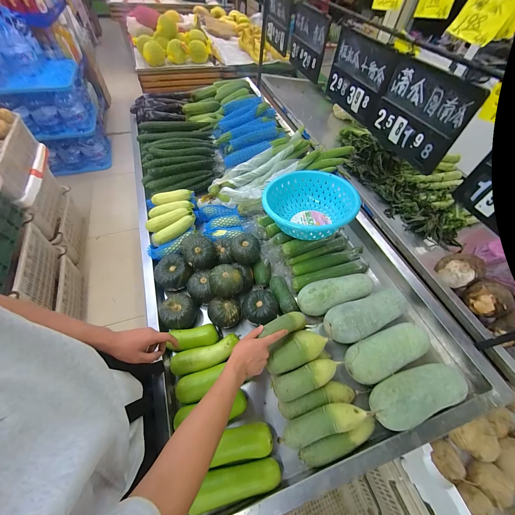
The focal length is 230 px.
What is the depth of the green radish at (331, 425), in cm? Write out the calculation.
Edge pixels: (280, 441), (365, 410)
Physical size ≈ 21.5 cm
Size in pixels = √((365 − 280)² + (441 − 410)²) = 90 px
Depth = focal length × physical size ÷ size in pixels = 230 × 21.5 ÷ 90 = 54.9 cm
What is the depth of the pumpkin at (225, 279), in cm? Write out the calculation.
Edge pixels: (207, 280), (243, 280)
Physical size ≈ 11.3 cm
Size in pixels = 243 − 207 = 36 px
Depth = focal length × physical size ÷ size in pixels = 230 × 11.3 ÷ 36 = 72.2 cm
